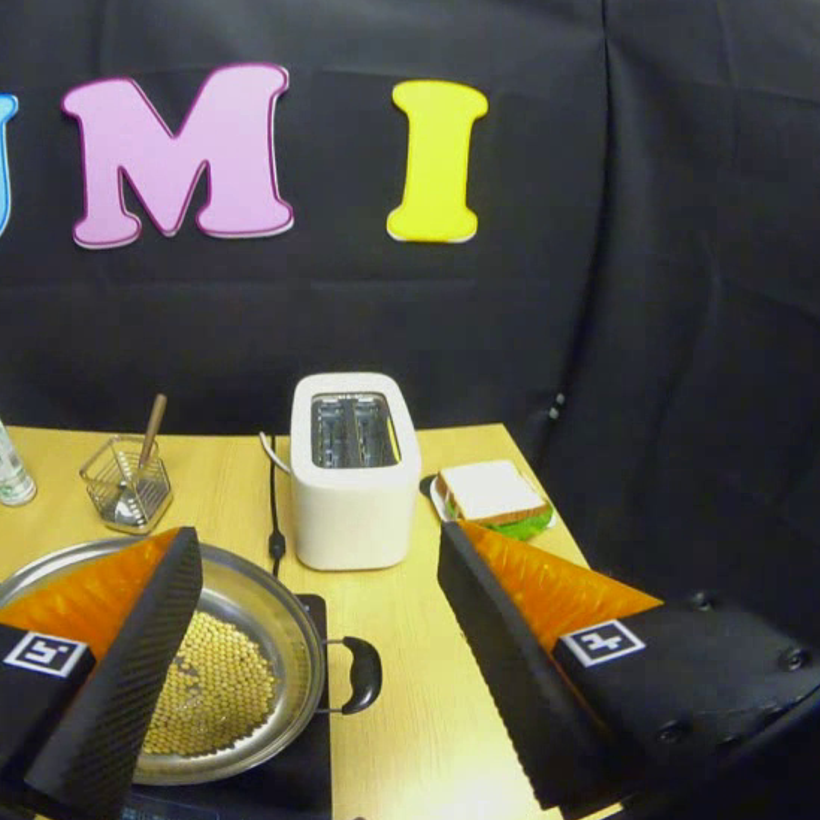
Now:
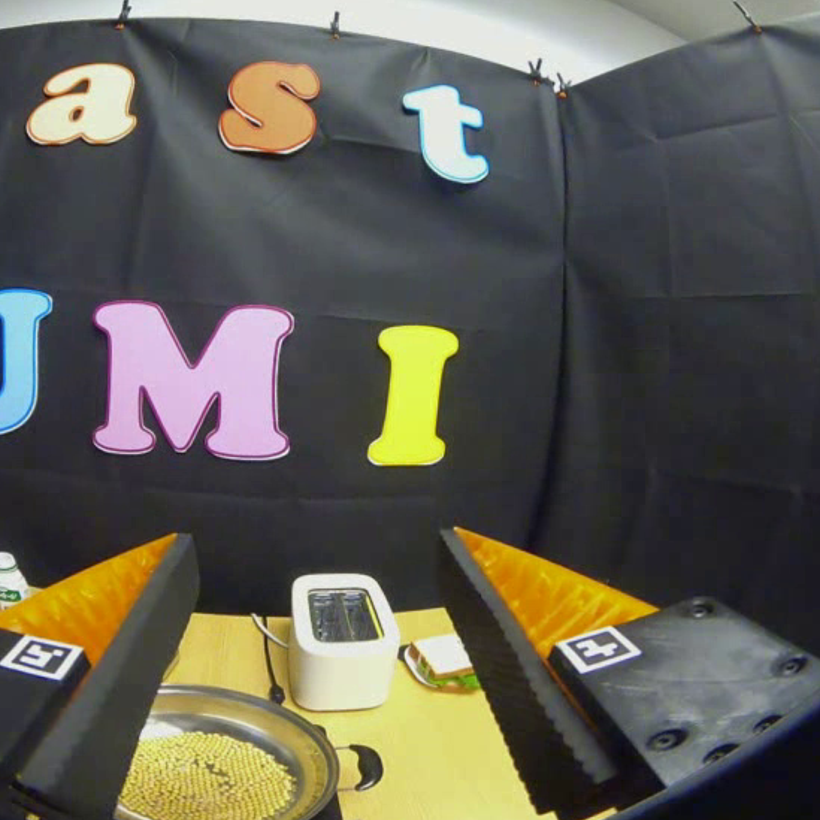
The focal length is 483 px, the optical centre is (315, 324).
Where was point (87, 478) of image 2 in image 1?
[73, 284]
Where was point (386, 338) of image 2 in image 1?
[401, 93]
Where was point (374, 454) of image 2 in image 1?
[394, 227]
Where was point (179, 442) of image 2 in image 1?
[168, 224]
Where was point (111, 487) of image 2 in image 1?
[98, 290]
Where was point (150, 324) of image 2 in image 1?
[124, 99]
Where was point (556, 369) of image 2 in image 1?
[601, 153]
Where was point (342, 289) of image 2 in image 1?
[345, 44]
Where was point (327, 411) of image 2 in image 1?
[336, 176]
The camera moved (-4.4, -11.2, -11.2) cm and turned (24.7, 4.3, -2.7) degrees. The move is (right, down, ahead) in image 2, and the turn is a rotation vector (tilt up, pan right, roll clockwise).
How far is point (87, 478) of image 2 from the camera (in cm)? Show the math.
Same point in image 1: (73, 284)
Lens distortion: too large to triangulate
Estimated depth ~ 85.2 cm
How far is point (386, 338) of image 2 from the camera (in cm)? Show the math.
Same point in image 1: (401, 93)
Lens distortion: too large to triangulate
Estimated depth ~ 97.0 cm
